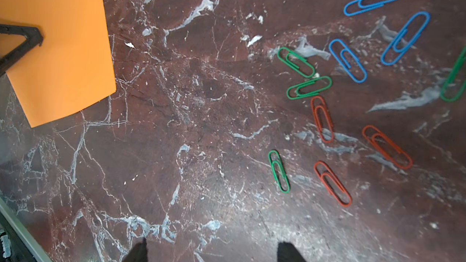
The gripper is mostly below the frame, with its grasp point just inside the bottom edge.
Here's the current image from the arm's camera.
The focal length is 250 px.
Prompt: Tell me how much farther the gripper must advance to line up with the thin green paperclip at pixel column 464, row 58.
Response: 2.3 in.

Prompt: By how much, and which way, is the thin green paperclip at pixel column 464, row 58 off to the side of the gripper?
Response: Right 4.8 in.

